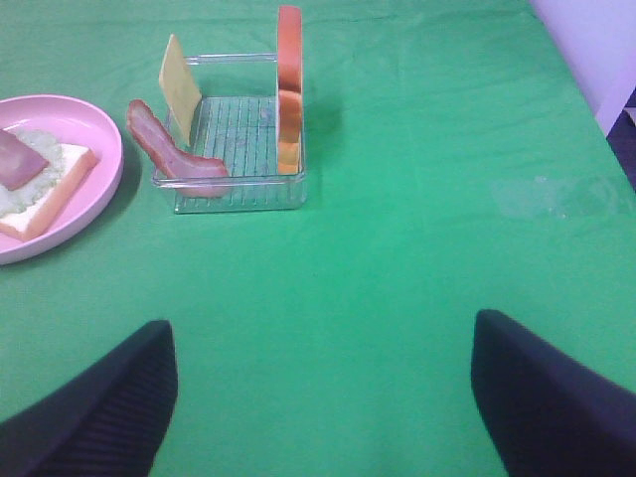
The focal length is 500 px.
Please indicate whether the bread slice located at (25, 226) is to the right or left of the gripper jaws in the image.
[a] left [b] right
[a]
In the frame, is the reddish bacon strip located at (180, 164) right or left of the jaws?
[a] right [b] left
[b]
